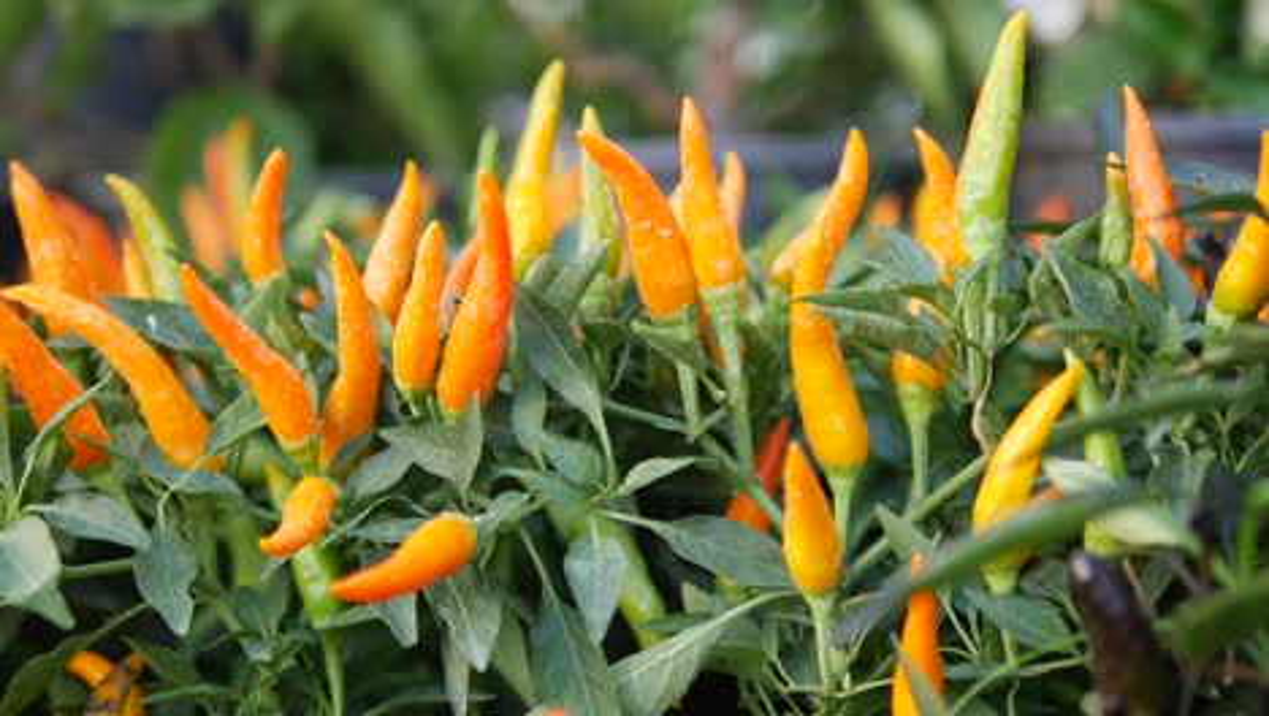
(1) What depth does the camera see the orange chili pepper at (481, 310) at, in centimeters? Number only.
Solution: 49.9
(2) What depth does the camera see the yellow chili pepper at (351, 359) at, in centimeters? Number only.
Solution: 50.9
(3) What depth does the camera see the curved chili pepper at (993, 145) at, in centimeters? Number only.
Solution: 51.2
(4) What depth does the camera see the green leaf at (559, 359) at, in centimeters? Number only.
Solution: 51.2
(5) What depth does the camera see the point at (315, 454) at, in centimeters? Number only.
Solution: 51.0
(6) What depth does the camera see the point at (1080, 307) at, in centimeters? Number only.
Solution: 48.4
